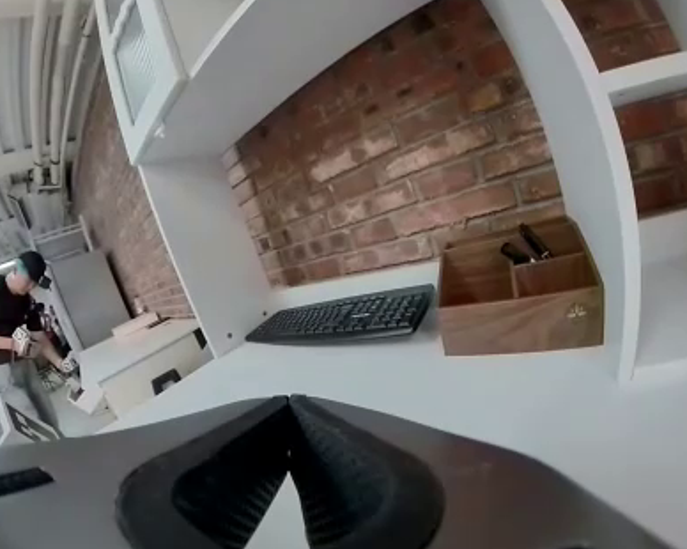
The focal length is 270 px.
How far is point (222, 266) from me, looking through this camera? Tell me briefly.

The distance between the lens and point (222, 266) is 64 cm.

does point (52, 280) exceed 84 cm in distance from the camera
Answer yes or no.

yes

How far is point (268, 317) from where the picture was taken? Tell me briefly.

The z-distance from the camera to point (268, 317) is 74 cm.

